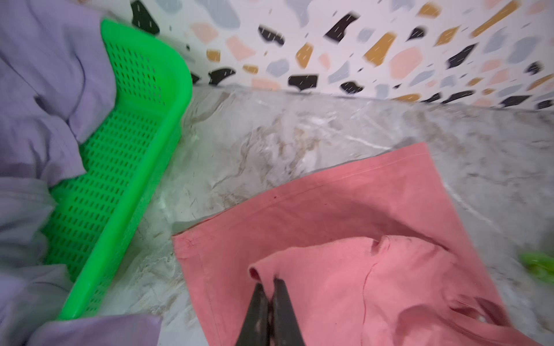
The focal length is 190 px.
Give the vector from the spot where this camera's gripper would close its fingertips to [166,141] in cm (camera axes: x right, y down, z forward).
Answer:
(-10.7, -8.6, 10.0)

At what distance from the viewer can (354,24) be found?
0.903ft

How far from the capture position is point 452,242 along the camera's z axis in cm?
30.6

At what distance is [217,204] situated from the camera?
0.896 ft

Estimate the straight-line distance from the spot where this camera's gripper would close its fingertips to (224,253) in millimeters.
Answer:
177

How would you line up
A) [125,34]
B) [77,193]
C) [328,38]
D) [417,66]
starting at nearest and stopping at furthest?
1. [125,34]
2. [77,193]
3. [328,38]
4. [417,66]

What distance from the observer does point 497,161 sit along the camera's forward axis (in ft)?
1.267

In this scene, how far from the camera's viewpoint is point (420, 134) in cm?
37.7

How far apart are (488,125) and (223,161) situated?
0.556 metres

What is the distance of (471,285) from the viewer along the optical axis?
0.278 meters

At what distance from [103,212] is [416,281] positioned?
0.411 metres

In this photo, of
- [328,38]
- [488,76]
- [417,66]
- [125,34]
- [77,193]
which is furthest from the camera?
[488,76]

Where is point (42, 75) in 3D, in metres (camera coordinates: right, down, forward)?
(-0.278, -0.118, 0.234)

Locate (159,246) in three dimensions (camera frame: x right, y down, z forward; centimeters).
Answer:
(-14.4, 8.0, 24.5)

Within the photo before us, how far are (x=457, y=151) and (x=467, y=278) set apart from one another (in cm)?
22.2

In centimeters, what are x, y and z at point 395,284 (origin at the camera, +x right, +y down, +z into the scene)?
(15.5, 12.6, 24.8)

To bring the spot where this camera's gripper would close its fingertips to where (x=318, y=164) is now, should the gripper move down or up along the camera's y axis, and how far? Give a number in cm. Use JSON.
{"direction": "up", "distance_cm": 7.4}

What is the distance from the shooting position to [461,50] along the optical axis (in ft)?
1.087

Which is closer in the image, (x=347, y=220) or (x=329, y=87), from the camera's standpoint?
(x=347, y=220)

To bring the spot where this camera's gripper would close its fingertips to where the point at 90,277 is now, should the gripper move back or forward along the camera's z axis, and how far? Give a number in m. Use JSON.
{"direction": "forward", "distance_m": 0.053}

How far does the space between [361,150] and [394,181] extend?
2.89 inches

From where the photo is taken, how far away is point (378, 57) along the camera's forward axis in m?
0.328

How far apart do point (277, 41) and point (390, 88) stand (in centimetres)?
25.8

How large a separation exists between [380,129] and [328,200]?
0.576ft

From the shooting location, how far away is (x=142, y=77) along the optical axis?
253 millimetres

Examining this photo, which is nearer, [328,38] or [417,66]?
[328,38]

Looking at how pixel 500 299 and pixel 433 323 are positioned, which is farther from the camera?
pixel 500 299
